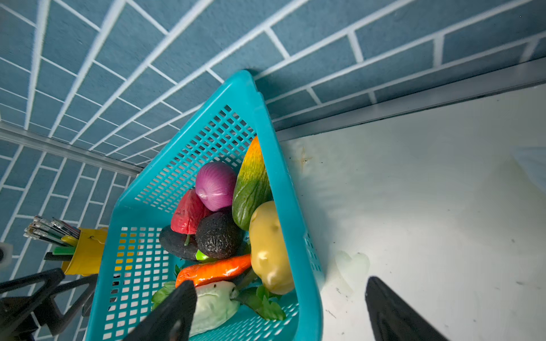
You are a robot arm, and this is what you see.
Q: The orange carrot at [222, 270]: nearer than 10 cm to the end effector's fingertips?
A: no
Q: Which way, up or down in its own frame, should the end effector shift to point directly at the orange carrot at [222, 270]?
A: down
